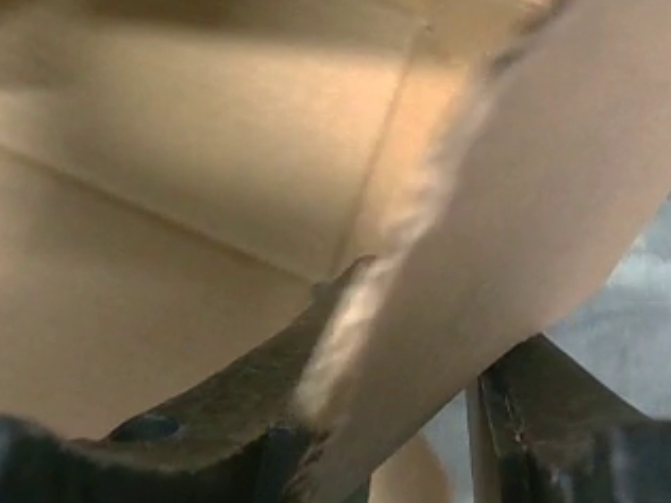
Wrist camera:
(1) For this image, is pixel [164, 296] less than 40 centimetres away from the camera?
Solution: yes
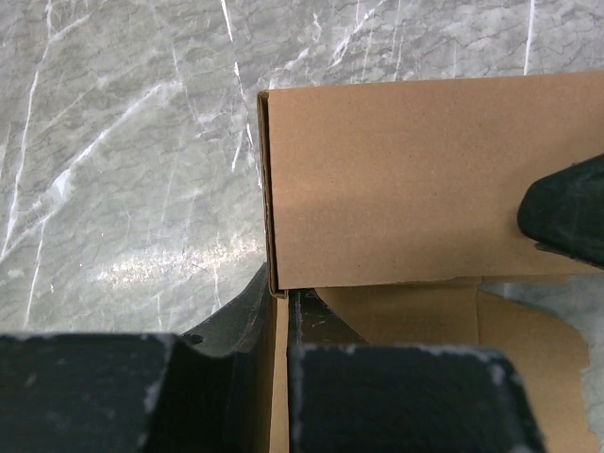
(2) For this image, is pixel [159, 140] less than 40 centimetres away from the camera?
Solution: yes
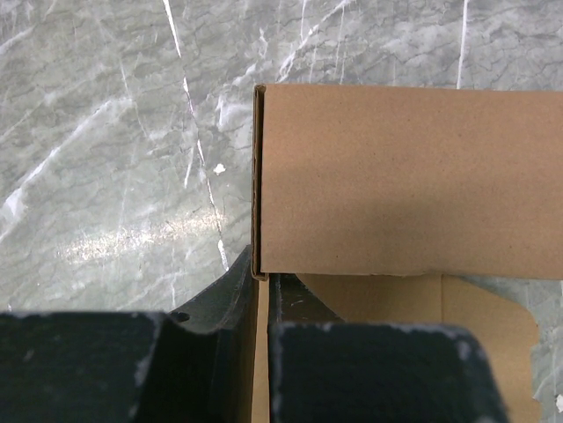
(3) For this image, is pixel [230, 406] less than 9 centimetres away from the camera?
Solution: yes
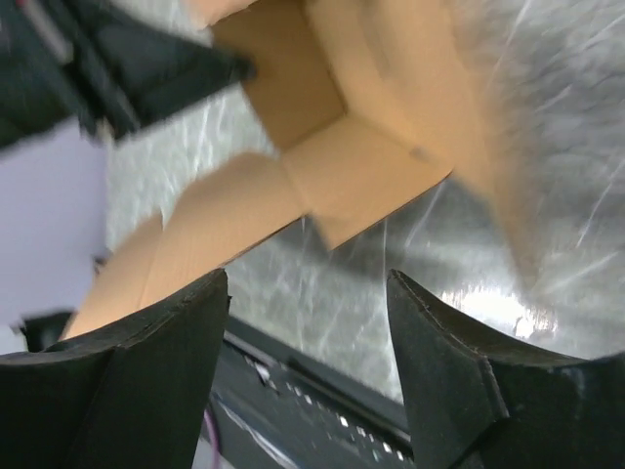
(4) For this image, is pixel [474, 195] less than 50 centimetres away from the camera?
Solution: yes
